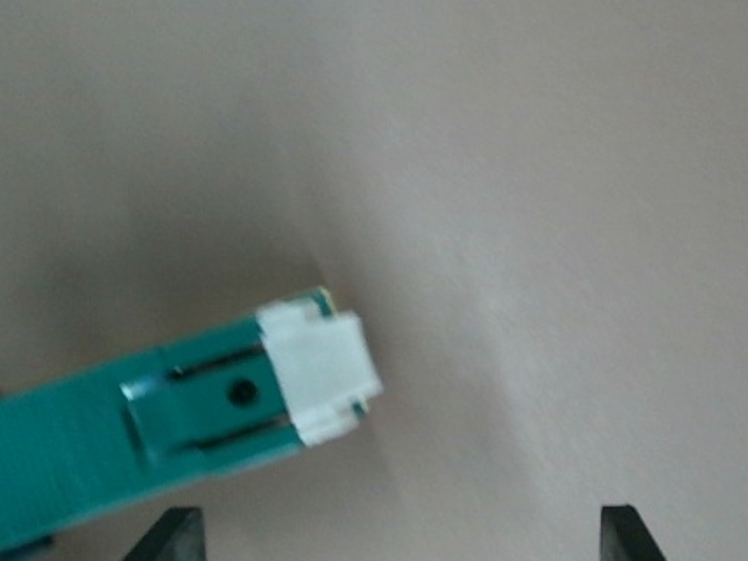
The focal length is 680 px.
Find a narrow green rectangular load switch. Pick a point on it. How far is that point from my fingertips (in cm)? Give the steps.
Where the fingertips would meet: at (403, 531), depth ≈ 16.4 cm
Narrow green rectangular load switch: at (274, 383), depth ≈ 19.7 cm
Ahead = object depth − fingertip depth = 19.7 − 16.4 = 3.3 cm
Right of the fingertips ≈ -4.0 cm
Down from the fingertips ≈ -3.1 cm
Total distance = √(ahead² + right² + down²) = √(3.3² + (-4.0)² + (-3.1)²) = 6.0 cm
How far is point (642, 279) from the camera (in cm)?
25.8
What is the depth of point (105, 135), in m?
0.237
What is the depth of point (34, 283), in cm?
23.4
